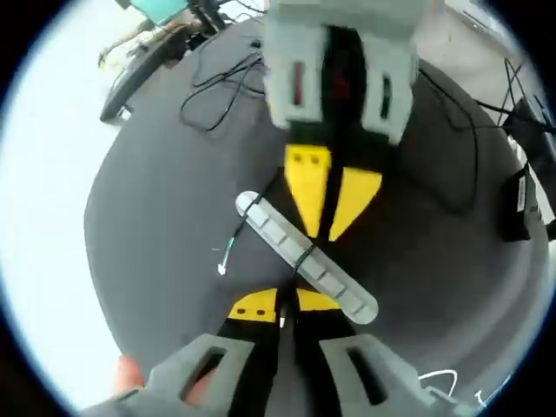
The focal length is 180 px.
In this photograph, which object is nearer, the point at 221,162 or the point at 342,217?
the point at 342,217

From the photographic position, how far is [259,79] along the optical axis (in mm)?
168

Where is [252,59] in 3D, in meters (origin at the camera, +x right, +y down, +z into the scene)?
(-0.039, -0.200, 0.183)

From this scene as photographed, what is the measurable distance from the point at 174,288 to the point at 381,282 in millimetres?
179

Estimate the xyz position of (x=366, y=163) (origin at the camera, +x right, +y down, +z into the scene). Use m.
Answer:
(0.042, -0.023, 0.082)

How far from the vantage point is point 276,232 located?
4.66 inches

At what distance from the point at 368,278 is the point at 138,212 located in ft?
0.836

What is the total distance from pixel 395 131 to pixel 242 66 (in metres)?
0.214

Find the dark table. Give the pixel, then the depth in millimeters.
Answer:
(155, 200), 174 millimeters

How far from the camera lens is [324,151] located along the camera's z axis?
85 mm

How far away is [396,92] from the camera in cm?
6.5

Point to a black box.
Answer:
(519, 201)

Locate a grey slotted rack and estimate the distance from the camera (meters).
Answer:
(283,239), 0.116 meters

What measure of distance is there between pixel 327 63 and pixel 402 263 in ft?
0.425

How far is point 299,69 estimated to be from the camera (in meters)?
0.074

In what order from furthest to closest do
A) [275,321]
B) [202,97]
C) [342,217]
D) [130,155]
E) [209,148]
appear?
[130,155] > [202,97] > [209,148] > [342,217] > [275,321]

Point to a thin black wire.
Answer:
(303, 257)

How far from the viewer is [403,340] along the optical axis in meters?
0.086

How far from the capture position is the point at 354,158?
0.083m

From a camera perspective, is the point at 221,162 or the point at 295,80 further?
the point at 221,162

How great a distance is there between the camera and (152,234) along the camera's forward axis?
0.166 m
